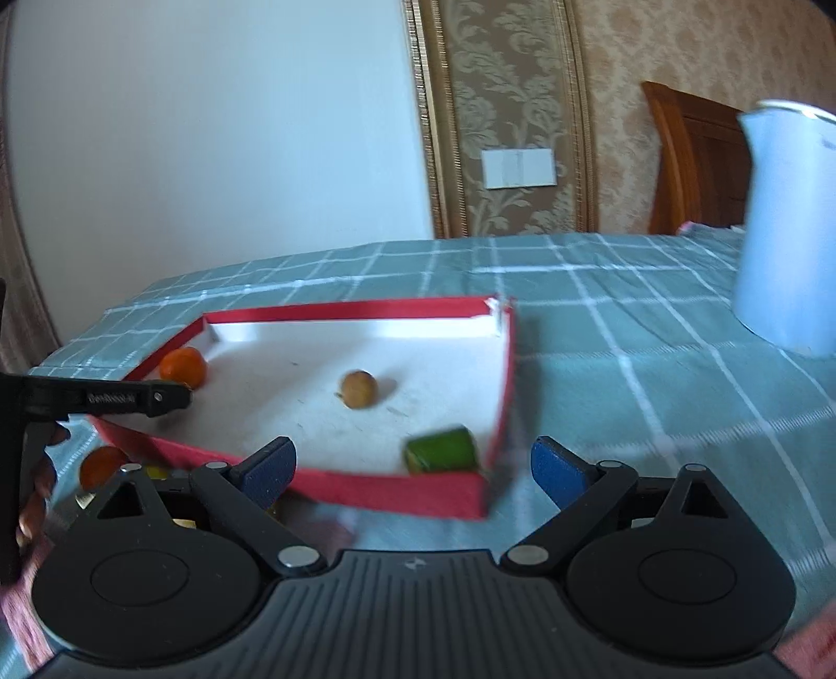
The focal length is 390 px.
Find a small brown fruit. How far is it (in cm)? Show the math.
Pixel: (358, 390)
Edges: (340, 389), (377, 389)
Size in the image = 377 - 340 = 37 px
Physical size ~ 2.4 cm
Depth = focal length * physical size / size in the image = 390 * 2.4 / 37 = 25.3 cm
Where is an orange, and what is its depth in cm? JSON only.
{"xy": [184, 366], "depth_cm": 29.5}
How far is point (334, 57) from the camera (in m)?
0.70
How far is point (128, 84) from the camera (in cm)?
62.2
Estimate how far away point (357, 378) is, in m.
0.26
